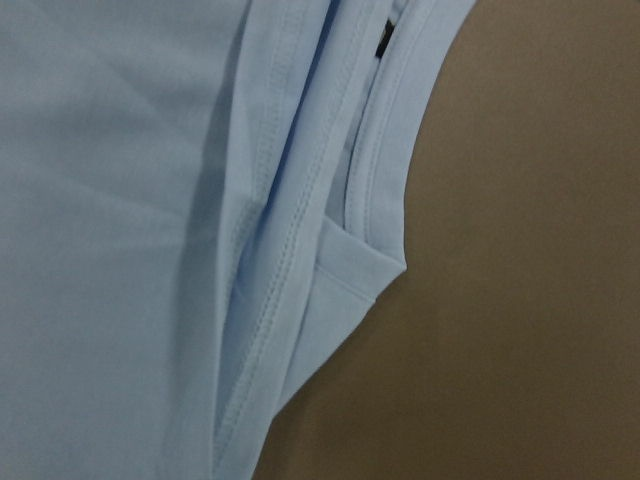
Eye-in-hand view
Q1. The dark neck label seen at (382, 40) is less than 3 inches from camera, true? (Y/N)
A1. N

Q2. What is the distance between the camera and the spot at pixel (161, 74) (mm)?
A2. 167 millimetres

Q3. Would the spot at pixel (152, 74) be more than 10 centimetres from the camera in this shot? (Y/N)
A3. Y

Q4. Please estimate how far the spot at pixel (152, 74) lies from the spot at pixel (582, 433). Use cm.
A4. 23 centimetres

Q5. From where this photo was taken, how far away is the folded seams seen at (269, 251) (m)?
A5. 0.17 metres

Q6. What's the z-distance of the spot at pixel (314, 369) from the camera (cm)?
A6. 18 centimetres

